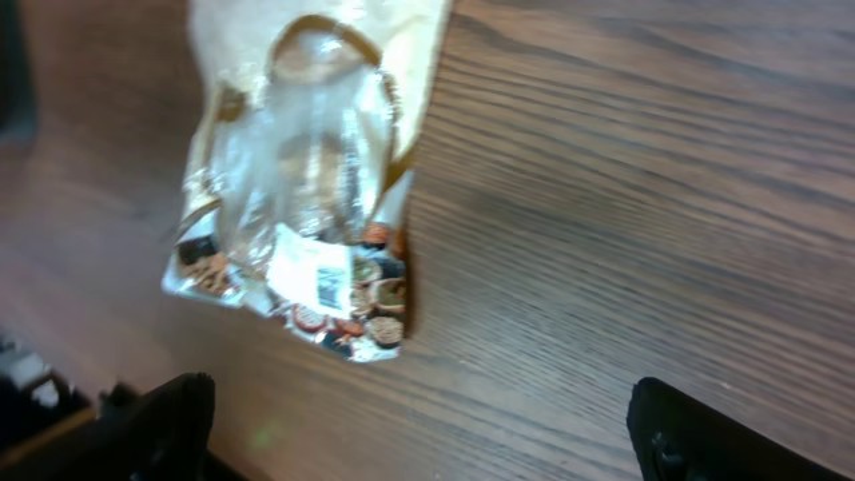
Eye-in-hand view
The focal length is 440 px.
**fingertips—the small barcode seen at (330, 275) distance?**
I'd put it at 12 cm.

**What's the forward offset of the snack bag seen at (291, 251) from the fingertips along the tool axis?**
12 cm from the fingertips.

**Tell me which way, left or right, the TCP should go for the snack bag seen at (291, 251).**
The snack bag seen at (291, 251)? left.

